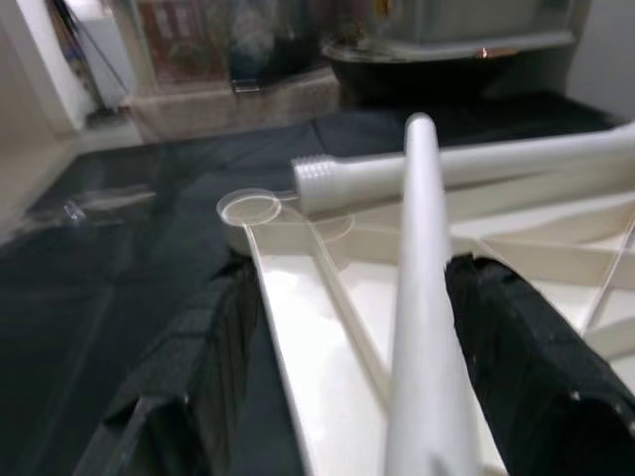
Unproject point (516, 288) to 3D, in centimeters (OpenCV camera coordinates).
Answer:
(4.0, 1.1, 8.1)

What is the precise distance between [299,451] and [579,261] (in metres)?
0.221

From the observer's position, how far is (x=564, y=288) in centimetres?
27.1

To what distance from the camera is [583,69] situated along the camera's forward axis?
2.134 ft

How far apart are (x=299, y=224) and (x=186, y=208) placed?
17.6 centimetres

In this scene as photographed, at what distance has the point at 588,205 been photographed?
1.212 feet

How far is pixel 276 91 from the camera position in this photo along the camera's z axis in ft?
3.096

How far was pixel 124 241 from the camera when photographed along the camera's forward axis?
1.313 feet

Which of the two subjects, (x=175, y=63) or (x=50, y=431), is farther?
(x=175, y=63)

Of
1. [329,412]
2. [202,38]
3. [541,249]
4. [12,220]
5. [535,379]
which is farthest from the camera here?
[202,38]

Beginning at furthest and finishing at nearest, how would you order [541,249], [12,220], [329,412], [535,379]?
[12,220]
[541,249]
[329,412]
[535,379]

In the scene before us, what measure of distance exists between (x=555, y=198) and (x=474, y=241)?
5.25 inches

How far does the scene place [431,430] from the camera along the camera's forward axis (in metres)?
0.123

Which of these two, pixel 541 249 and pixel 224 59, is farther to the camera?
pixel 224 59

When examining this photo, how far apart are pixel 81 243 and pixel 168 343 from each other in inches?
15.55

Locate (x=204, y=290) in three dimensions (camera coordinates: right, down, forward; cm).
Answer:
(-2.4, 1.2, 8.7)

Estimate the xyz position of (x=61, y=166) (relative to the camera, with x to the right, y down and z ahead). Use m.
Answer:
(-0.386, -0.104, 0.602)

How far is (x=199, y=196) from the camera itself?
0.466 m

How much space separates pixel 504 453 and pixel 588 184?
0.387 metres

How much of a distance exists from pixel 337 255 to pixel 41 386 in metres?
0.219

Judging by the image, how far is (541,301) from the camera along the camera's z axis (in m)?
0.076

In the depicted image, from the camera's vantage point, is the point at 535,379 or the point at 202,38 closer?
the point at 535,379

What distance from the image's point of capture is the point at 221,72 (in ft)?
3.119
